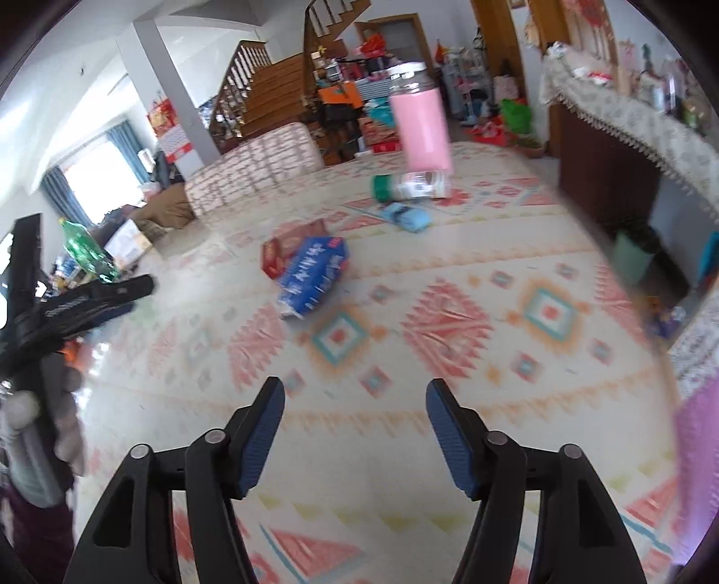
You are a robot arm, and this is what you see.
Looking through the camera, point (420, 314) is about 9.0 inches away.
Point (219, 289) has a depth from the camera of 14.3 inches.
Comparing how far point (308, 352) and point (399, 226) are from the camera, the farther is point (399, 226).
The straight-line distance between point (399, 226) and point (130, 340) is 19.1 inches.
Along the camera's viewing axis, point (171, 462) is 2.4 inches out.
